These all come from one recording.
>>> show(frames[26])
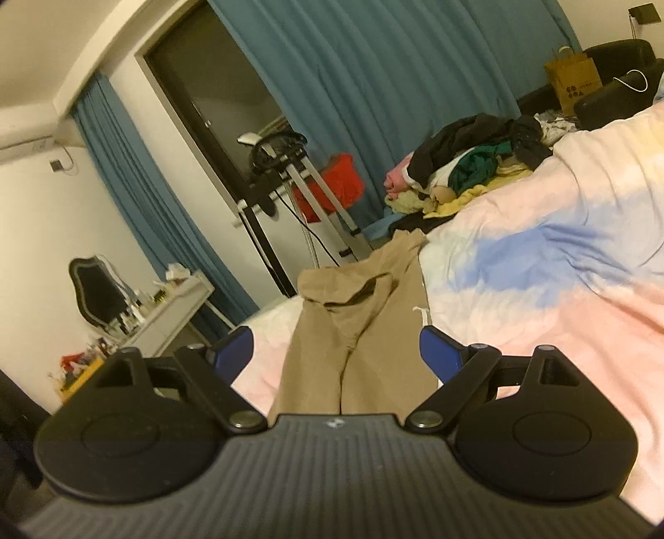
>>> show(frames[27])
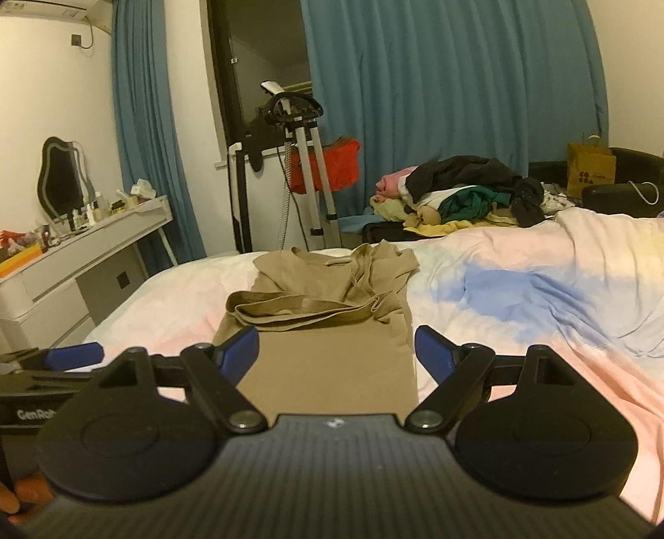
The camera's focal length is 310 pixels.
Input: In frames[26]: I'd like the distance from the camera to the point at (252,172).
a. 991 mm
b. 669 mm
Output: a
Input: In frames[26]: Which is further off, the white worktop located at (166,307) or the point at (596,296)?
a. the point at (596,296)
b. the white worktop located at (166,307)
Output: b
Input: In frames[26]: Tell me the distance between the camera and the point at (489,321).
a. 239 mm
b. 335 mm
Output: b
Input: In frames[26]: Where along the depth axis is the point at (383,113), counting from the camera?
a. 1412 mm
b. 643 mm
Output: a
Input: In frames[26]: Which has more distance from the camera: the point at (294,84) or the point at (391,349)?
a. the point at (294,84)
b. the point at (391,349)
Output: a
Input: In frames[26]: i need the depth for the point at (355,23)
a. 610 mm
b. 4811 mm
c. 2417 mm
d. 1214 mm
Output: d
